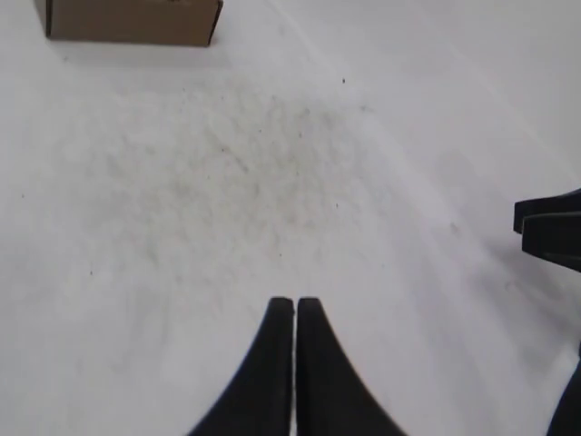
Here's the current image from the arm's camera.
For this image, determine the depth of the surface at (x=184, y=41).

36.5 cm

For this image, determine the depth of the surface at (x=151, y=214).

25.7 cm

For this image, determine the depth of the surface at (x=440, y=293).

31.3 cm

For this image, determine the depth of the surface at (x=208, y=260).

25.2 cm

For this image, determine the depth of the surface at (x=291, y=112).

38.3 cm

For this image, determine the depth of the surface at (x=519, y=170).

49.2 cm

